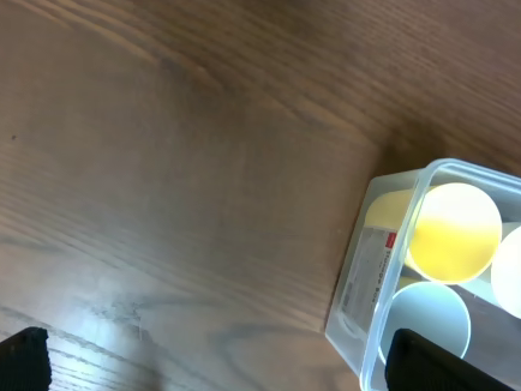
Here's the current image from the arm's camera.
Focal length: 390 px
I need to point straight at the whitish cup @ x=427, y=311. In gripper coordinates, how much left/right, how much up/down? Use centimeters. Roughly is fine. Move the gripper 17 cm right and 13 cm down.
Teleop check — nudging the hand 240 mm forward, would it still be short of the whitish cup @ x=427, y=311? No.
